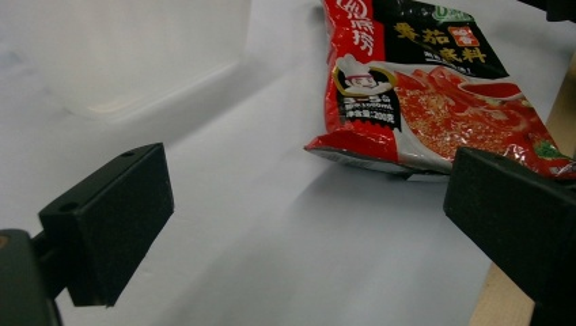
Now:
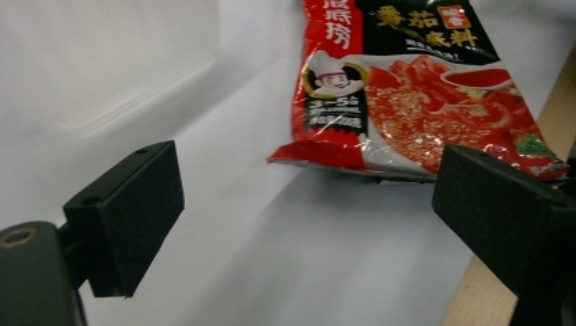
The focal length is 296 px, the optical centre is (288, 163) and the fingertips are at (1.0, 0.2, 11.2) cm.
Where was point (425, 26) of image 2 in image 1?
[438, 43]
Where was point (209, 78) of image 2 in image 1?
[235, 76]
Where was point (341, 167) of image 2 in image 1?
[377, 158]
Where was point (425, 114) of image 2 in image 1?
[452, 114]
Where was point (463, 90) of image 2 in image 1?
[481, 98]
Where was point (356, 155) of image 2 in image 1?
[391, 147]
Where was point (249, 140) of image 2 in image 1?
[277, 134]
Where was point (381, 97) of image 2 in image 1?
[410, 97]
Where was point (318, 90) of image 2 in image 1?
[348, 89]
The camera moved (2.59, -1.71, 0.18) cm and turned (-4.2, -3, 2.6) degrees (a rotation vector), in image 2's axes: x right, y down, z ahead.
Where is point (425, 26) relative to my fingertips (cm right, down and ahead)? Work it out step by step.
In image 1: (438, 43)
Lens distortion: small
Corrected for the turn = (438, 43) rotated by (4.2, 3, -2.6) degrees = (457, 5)
Shift in x = 457 - 425 = 32 px
Pixels from centre = 457 - 288 = 169 px
Depth = (focal length * move right - pixels from centre * move ahead) / shift = (296 * 2.59 - 169 * 0.18) / 32 = (766.64 - 30.42) / 32 = 736.22 / 32 = 23.0 cm
Right of the camera: about 10.8 cm
Down from the camera: about -10.7 cm
Offset = (right, down, depth) - fingertips = (10.8, -10.7, 23.0) - (1.0, 0.2, 11.2) = (9.8, -10.9, 11.8) cm
Between the fingers? no
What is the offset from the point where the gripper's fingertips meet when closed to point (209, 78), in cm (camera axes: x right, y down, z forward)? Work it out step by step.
In image 1: (235, 76)
Lens distortion: small
Corrected for the turn = (235, 76) rotated by (4.2, 3, -2.6) degrees = (245, 55)
Shift in x = 245 - 209 = 36 px
Pixels from centre = 245 - 288 = -43 px
Depth = (focal length * move right - pixels from centre * move ahead) / shift = (296 * 2.59 - (-43) * 0.18) / 36 = (766.64 - (-7.74)) / 36 = 774.38 / 36 = 21.5 cm
Right of the camera = (x - centre x) * depth / focal length = (209 - 288) * 21.5 / 296 = -5.7 cm
Down from the camera = (y - centre y) * depth / focal length = (78 - 163) * 21.5 / 296 = -6.2 cm
Offset = (right, down, depth) - fingertips = (-5.7, -6.2, 21.5) - (1.0, 0.2, 11.2) = (-6.7, -6.4, 10.3) cm
Between the fingers? no
